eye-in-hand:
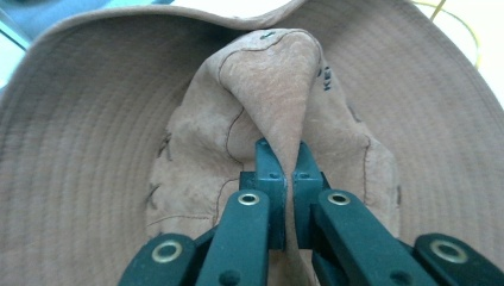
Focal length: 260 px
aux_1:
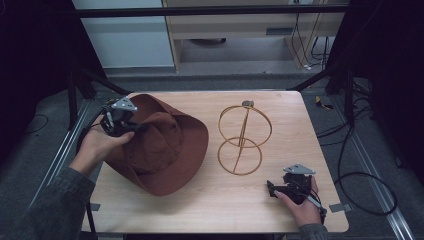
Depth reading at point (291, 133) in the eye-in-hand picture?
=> It's 9.3 cm away.
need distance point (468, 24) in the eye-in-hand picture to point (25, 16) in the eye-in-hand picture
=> About 189.8 cm apart.
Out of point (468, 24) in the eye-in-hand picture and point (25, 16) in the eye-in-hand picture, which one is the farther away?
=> Point (25, 16) in the eye-in-hand picture, it's more distant.
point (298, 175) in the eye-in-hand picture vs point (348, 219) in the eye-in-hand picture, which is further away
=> Looks like point (298, 175) in the eye-in-hand picture.
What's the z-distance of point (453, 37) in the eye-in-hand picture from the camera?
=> That's 35.7 cm.
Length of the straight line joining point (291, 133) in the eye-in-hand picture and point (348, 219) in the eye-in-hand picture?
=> Just about 3.8 cm.
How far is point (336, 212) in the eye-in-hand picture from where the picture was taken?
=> Roughly 6.8 cm from the viewpoint.
